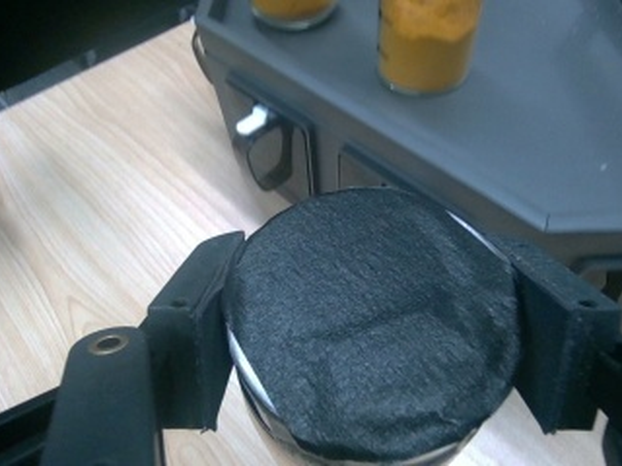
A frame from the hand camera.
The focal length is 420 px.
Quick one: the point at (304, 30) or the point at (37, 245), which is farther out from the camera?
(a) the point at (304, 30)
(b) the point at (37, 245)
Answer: (b) the point at (37, 245)
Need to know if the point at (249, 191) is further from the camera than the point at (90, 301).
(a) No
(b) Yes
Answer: (b) Yes
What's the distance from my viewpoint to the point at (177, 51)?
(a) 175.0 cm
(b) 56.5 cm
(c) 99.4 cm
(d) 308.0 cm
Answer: (b) 56.5 cm
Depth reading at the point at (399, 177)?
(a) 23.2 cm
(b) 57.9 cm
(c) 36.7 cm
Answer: (a) 23.2 cm
